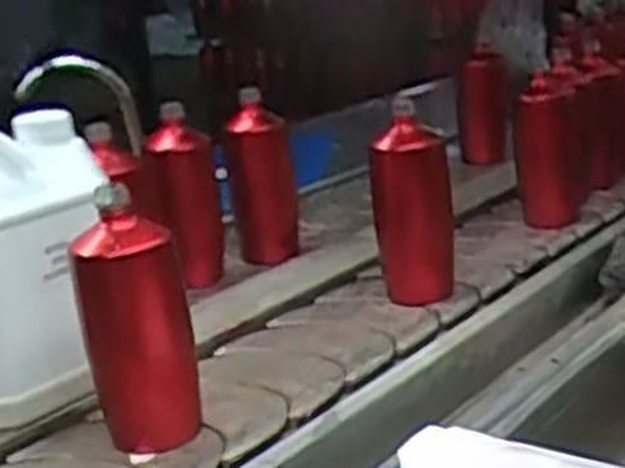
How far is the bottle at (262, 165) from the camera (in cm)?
130.7
